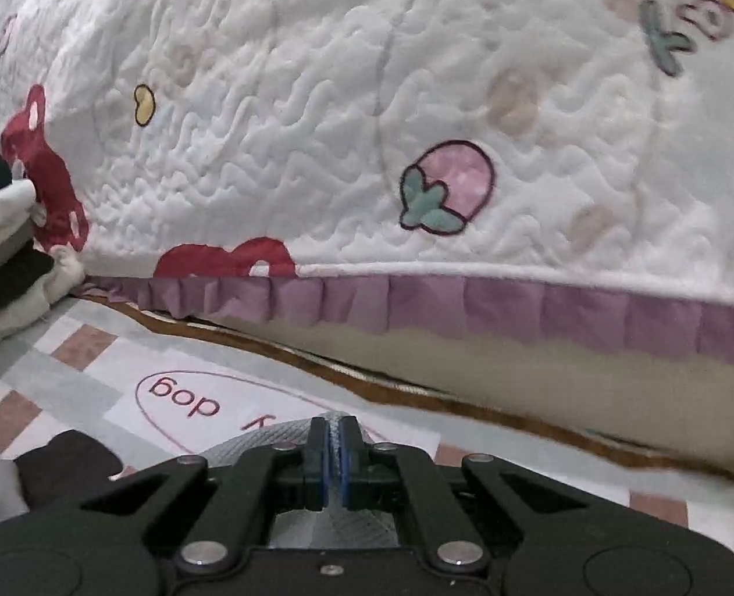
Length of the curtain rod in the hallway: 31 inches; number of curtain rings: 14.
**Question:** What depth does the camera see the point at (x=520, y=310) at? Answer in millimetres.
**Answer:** 298 millimetres

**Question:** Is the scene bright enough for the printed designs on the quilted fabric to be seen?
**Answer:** Yes, the lighting is sufficient for the printed designs to be seen clearly.

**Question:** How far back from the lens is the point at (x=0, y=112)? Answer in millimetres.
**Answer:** 419 millimetres

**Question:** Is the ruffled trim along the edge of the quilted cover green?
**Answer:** No, it is purple.

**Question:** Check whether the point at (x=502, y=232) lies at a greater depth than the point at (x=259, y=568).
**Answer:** yep

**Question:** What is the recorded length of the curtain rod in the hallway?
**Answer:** 31 inches.

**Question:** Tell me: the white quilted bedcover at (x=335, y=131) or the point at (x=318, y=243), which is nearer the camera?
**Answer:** the white quilted bedcover at (x=335, y=131)

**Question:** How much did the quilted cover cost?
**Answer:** The price of the quilted cover cannot be determined from the photo.

